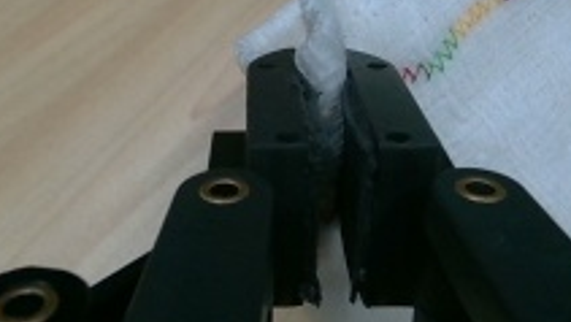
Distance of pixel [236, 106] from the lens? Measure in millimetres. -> Around 184 mm.
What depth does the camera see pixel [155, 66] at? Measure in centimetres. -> Roughly 19.2 cm from the viewpoint.
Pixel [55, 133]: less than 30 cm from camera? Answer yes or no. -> yes
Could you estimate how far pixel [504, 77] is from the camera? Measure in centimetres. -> Around 12.0 cm.
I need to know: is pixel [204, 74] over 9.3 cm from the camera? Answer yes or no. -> yes
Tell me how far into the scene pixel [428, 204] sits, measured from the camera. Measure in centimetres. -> Depth: 7.6 cm.
